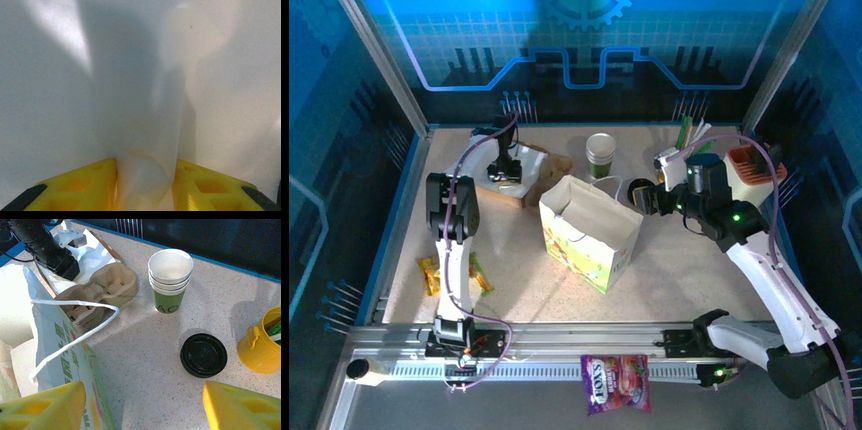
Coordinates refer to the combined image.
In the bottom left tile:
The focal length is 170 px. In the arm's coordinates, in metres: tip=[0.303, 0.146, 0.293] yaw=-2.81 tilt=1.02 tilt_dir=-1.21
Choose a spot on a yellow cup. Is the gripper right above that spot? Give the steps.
Yellow cup: pixel (261, 346)
Going straight down, the gripper lands at: (152, 421)
Offset right in the image ≈ 0.198 m
Offset up in the image ≈ 0.107 m
Image right, in the arm's axes = (cos(yaw), sin(yaw)) = (cos(-2.81), sin(-2.81)) = (-0.946, -0.326)
Image up, in the arm's axes = (-sin(yaw), cos(yaw)) = (0.326, -0.946)
Move = offset right × image right + offset up × image up = 0.198 × (-0.946, -0.326) + 0.107 × (0.326, -0.946) = (-0.152, -0.166) m
Target = tip + move = (0.303, 0.146) + (-0.152, -0.166) = (0.151, -0.020) m
Length of the move = √((-0.152)² + (-0.166)²) = 0.225 m
Lined up (within 0.02 m)? 0.225 ≥ 0.02, so no
